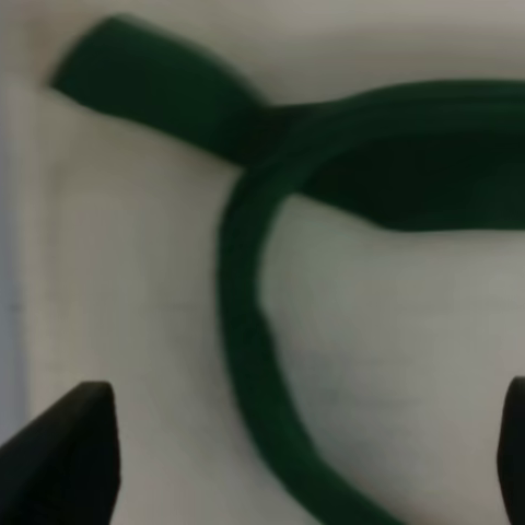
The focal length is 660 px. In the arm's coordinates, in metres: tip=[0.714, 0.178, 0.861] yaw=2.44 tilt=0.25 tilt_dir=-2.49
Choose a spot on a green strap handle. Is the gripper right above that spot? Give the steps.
Green strap handle: pixel (440, 155)
Spot straight below the gripper: (282, 296)
Offset right in the image: about 0.052 m
Offset up in the image: about 0.050 m
Image right, in the arm's axes = (cos(yaw), sin(yaw)) = (cos(2.44), sin(2.44)) = (-0.764, 0.645)
Image up, in the arm's axes = (-sin(yaw), cos(yaw)) = (-0.645, -0.764)
Move = offset right * image right + offset up * image up = 0.052 * (-0.764, 0.645) + 0.050 * (-0.645, -0.764) = (-0.072, -0.005) m
New position = tip + move = (0.714, 0.178) + (-0.072, -0.005) = (0.642, 0.173) m
Distance to move = sqrt((-0.072)^2 + (-0.005)^2) = 0.072 m
Lined up (within 0.02 m)? 0.072 >= 0.02, so no
